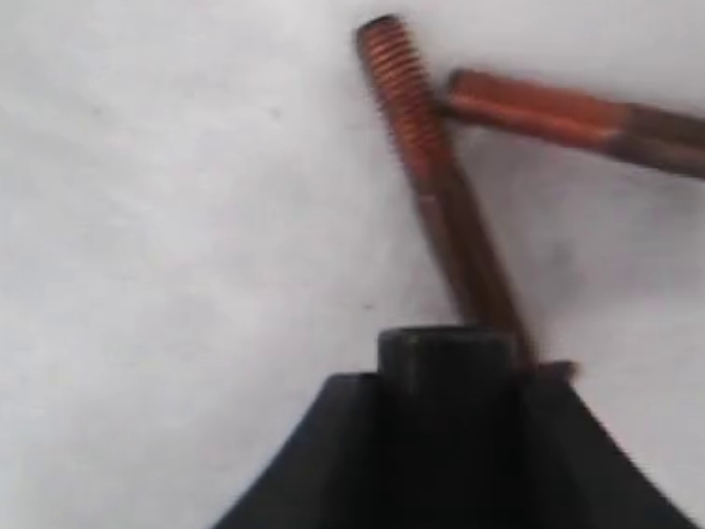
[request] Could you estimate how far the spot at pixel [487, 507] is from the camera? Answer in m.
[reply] Maybe 0.105 m.
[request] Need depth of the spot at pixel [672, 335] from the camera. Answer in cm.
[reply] Roughly 15.1 cm from the viewpoint.
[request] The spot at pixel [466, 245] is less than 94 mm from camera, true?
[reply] no
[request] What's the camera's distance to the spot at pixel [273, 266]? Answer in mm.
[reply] About 146 mm.
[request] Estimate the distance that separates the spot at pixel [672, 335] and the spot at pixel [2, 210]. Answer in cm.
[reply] About 10.7 cm apart.
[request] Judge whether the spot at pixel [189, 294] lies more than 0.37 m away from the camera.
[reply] no
